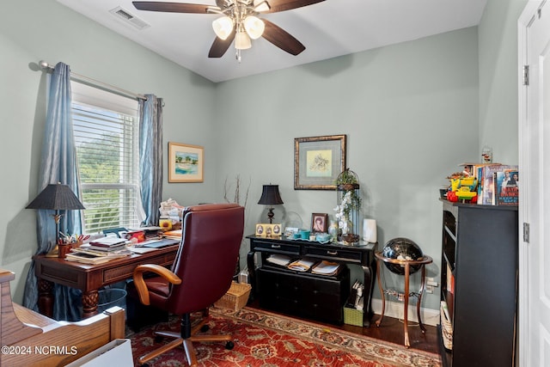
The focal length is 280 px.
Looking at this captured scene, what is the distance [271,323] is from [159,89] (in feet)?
9.22

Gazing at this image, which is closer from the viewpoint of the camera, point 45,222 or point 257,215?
point 45,222

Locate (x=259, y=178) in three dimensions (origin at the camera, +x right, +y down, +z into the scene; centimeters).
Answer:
(-21, -7, 373)

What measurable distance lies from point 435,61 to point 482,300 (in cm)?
231

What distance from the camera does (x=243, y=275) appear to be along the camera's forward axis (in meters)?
3.46

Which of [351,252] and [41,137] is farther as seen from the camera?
[351,252]

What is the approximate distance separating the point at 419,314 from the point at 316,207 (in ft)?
4.84

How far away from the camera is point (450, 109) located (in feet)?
8.82

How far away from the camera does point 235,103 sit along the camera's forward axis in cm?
391

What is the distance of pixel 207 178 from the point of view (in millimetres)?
3898

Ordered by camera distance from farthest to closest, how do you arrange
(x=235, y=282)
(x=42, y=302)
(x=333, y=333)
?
(x=235, y=282) → (x=333, y=333) → (x=42, y=302)

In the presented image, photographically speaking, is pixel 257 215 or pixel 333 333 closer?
pixel 333 333

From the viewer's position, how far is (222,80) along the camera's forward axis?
13.0ft

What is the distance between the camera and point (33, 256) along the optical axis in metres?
2.13

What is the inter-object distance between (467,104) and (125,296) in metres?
3.64

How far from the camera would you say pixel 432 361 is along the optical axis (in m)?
2.17

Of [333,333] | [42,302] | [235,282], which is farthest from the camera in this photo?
[235,282]

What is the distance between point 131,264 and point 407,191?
2636 millimetres

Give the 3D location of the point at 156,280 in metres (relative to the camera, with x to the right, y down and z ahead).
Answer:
(-0.97, 0.80, 2.29)

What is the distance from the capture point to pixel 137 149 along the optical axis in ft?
9.80

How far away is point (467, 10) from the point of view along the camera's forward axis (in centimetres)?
237

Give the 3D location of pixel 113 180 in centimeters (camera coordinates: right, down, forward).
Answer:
(-162, -3, 279)

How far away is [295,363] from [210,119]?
3121 millimetres
